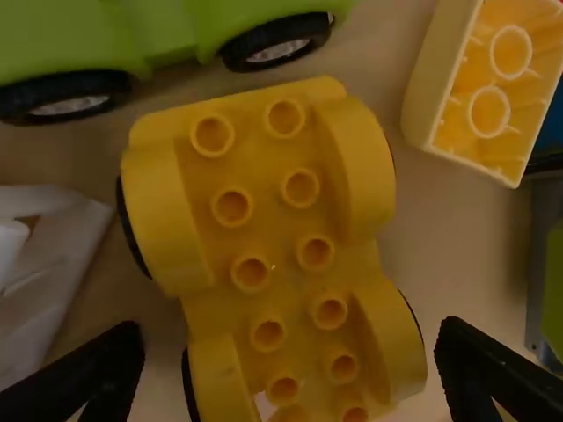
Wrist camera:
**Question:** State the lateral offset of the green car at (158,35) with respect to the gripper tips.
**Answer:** 2.7 centimeters to the left

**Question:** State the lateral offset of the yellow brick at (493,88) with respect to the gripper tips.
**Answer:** 5.5 centimeters to the right

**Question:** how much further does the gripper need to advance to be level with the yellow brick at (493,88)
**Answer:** 2.8 centimeters

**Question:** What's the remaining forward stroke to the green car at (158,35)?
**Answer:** 0.9 centimeters

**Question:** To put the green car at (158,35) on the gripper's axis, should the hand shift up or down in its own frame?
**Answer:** up

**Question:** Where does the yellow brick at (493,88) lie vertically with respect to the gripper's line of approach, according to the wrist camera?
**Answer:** 6.3 centimeters up

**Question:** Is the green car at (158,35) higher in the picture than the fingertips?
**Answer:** yes

